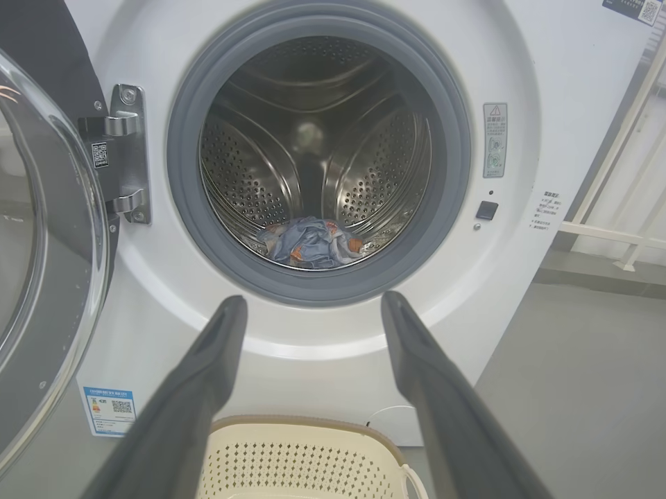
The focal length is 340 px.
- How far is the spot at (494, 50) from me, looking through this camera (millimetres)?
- Around 342 millimetres
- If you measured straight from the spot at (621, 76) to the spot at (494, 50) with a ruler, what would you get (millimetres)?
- Around 139 millimetres
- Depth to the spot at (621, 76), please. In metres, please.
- Around 0.349 metres
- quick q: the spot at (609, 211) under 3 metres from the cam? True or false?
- True
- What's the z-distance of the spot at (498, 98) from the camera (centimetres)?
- Around 36.4 centimetres
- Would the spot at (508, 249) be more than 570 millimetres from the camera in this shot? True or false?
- False
